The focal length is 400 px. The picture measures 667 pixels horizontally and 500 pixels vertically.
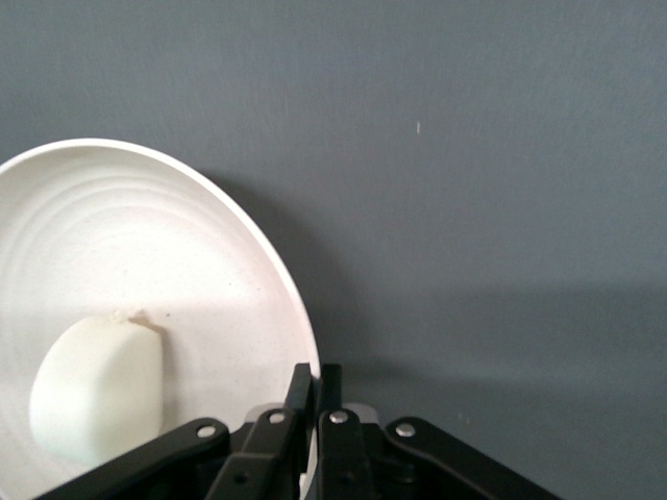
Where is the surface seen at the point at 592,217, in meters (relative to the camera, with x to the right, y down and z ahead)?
(0.114, -0.015, 0.178)

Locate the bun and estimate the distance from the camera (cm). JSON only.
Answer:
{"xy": [99, 391], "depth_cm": 16.5}

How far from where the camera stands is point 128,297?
7.87 inches

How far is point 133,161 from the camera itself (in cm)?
17.1

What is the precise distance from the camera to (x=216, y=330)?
0.195 meters

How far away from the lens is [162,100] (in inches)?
7.56

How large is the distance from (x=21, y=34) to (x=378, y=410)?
255 mm

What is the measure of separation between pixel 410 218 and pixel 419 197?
10 millimetres

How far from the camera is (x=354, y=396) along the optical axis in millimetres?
201

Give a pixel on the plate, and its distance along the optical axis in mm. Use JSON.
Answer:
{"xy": [136, 240], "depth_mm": 193}

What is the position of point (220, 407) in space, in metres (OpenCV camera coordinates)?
(-0.058, 0.078, 0.200)

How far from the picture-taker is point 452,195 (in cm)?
18.4

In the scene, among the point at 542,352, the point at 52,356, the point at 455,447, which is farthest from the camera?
the point at 542,352

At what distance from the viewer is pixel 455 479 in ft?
0.299

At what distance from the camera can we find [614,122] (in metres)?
0.172

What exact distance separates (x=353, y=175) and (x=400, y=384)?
10.4 cm

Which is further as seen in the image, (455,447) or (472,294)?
(472,294)

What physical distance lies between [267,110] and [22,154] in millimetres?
103
